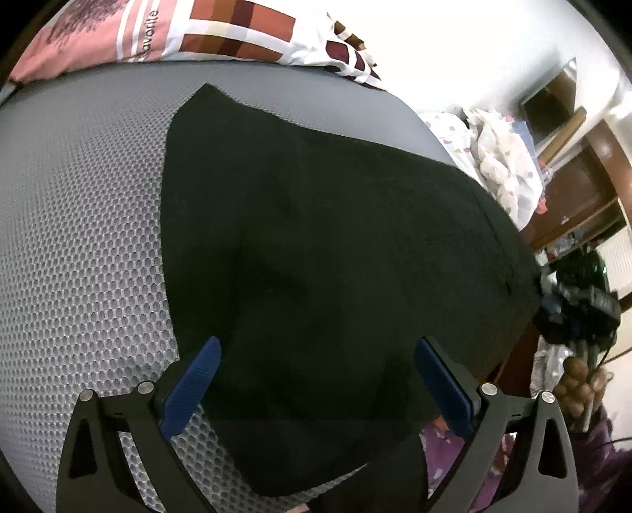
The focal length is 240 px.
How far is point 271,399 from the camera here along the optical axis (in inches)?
4.29

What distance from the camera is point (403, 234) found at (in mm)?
186

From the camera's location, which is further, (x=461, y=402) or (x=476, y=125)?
(x=476, y=125)

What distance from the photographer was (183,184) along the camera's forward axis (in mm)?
138

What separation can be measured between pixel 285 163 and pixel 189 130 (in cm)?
8.8

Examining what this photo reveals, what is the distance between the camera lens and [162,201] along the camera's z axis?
0.129m

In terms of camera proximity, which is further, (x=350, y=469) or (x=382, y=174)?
(x=382, y=174)

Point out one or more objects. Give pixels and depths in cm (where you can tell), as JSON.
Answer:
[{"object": "patterned pillow", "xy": [221, 35]}, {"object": "black pants", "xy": [324, 252], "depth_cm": 15.4}, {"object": "grey mesh mattress", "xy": [79, 245]}]

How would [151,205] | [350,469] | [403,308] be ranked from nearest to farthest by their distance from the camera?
[350,469] < [151,205] < [403,308]

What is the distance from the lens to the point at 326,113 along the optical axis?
10.62 inches

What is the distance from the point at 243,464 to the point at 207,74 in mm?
373

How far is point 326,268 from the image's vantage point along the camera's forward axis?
14.9 centimetres

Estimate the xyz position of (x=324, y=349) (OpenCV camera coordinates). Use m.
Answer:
(0.004, 0.045, 0.128)

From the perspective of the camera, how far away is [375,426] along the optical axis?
4.47 inches

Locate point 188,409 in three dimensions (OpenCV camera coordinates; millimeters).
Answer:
(-46, 51, 67)

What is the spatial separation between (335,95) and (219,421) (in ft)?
1.376

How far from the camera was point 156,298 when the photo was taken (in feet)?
0.351

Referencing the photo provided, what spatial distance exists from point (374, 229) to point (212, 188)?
120mm
